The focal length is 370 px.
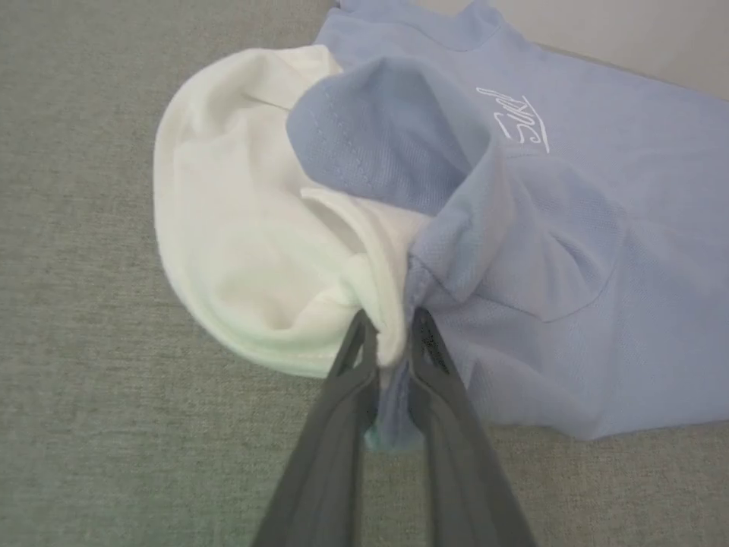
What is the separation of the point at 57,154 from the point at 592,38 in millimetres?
600

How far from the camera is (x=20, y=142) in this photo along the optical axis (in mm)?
173

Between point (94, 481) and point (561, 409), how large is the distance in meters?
0.161

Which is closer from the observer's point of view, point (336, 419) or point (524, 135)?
point (336, 419)

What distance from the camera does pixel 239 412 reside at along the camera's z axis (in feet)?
0.437

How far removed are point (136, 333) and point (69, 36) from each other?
0.650ft

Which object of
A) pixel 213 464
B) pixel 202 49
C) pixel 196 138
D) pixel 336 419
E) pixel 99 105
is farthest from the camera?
pixel 202 49

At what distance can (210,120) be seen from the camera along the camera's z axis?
0.536 feet

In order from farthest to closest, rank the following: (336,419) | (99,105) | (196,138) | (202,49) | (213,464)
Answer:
(202,49), (99,105), (196,138), (213,464), (336,419)

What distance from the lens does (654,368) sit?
0.523ft

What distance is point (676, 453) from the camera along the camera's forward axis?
0.483ft

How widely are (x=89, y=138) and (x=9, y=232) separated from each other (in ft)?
0.177

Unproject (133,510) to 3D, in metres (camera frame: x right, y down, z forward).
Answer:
(-0.070, 0.072, 0.121)

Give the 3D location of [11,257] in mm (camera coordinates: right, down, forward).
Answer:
(-129, -6, 147)

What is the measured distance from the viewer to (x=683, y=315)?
6.82 inches

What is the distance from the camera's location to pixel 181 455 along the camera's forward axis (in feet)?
0.418

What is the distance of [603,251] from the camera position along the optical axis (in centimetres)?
18.1

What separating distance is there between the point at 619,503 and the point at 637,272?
0.109 meters

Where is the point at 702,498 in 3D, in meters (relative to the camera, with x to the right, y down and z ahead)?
(0.143, 0.097, 0.142)

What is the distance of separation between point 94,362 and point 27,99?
14.5 cm

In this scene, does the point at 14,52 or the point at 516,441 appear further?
the point at 14,52

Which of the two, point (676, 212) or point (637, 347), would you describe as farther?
point (676, 212)

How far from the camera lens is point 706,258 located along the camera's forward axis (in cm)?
19.3
